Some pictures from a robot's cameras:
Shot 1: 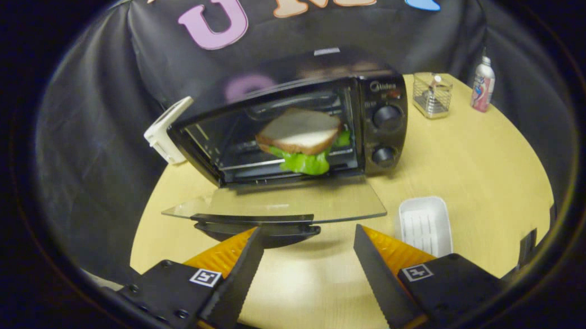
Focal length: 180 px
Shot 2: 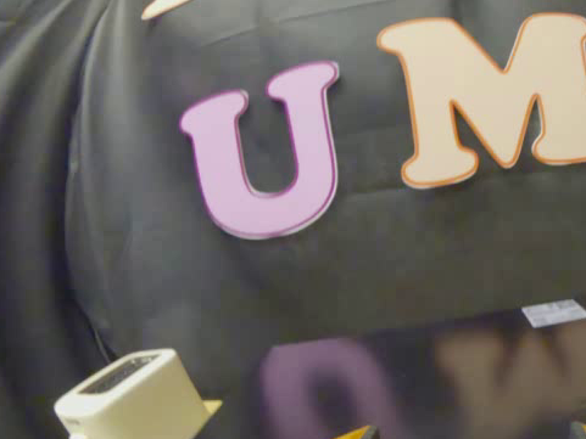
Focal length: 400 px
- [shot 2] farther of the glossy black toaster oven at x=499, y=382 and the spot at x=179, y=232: the spot at x=179, y=232
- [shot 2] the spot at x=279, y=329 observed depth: 67.4 cm
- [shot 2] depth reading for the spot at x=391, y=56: 56.6 cm
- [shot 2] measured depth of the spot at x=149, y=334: 76.7 cm
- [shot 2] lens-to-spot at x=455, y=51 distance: 52.8 cm
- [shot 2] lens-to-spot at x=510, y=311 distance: 28.7 cm
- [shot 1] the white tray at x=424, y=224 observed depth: 19.4 cm
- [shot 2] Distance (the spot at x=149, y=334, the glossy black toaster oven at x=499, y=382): 73.7 cm
